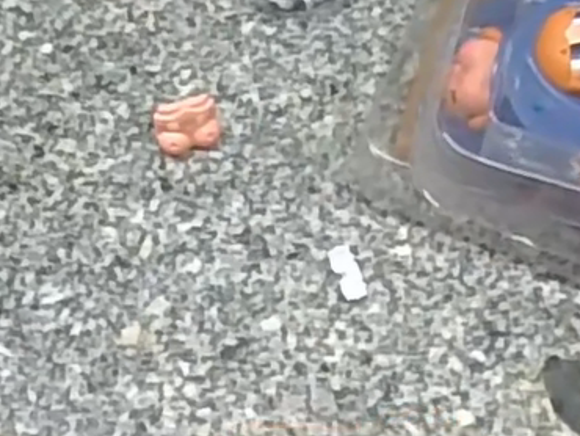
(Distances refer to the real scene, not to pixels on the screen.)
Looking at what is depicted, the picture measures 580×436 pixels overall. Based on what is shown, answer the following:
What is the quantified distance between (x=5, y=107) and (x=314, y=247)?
13.4 centimetres

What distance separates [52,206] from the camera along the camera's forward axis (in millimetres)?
330

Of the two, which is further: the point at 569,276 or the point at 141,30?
the point at 141,30

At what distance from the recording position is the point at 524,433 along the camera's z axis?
0.960ft

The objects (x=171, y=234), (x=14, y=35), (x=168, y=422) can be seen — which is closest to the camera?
(x=168, y=422)

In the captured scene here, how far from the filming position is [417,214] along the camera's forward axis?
33.0cm

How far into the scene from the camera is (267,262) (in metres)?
0.320

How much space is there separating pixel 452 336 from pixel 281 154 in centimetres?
9.3

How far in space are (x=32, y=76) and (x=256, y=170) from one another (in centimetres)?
9.9

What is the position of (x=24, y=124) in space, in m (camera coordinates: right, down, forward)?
(-0.102, -0.036, 0.346)

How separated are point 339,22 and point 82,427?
0.189m

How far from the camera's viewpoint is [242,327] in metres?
0.309

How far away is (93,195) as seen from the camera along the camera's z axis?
332 millimetres

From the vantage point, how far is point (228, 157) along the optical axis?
34.0cm

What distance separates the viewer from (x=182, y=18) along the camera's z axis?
0.370 m

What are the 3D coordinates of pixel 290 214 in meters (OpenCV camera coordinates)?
(0.000, -0.001, 0.329)

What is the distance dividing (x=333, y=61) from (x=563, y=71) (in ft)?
0.429

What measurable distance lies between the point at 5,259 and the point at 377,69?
160mm

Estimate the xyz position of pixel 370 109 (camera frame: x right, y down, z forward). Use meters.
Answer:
(0.031, -0.041, 0.351)

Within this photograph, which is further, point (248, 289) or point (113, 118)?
point (113, 118)

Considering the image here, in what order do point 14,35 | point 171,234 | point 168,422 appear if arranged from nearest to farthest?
point 168,422
point 171,234
point 14,35

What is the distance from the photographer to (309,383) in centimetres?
29.9
